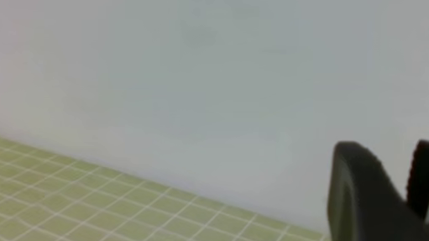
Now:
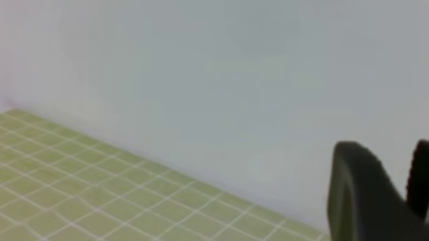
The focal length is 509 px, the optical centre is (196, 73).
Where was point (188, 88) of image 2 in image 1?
[133, 99]
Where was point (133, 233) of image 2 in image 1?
[90, 230]
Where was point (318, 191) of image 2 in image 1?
[251, 179]
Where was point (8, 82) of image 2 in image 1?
out of view
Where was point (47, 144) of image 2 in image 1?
[5, 161]
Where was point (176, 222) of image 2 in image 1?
[129, 218]
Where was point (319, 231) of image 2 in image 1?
[254, 214]
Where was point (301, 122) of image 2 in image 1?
[233, 120]
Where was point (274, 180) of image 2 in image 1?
[214, 174]
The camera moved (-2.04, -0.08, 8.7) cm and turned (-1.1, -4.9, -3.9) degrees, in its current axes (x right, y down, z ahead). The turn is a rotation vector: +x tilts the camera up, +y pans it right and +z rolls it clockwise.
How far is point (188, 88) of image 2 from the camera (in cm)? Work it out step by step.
In image 1: (133, 99)
Lens distortion: small
With the camera's turn undone = (133, 99) rotated by (1.1, 4.9, 3.9) degrees = (176, 86)
Disparity in x = 176 − 188 = -12 px
Pixels from centre = 176 − 196 = -20 px
Depth = (focal length × move right − pixels from centre × move ahead) / disparity = (509 × (-2.04) − (-20) × 8.7) / (-12) = (-1038.36 − (-174)) / (-12) = -864.36 / (-12) = 72.0 cm
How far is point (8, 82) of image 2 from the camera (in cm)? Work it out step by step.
In image 1: out of view, so can't triangulate
Depth by eye ≈ 96.5 cm
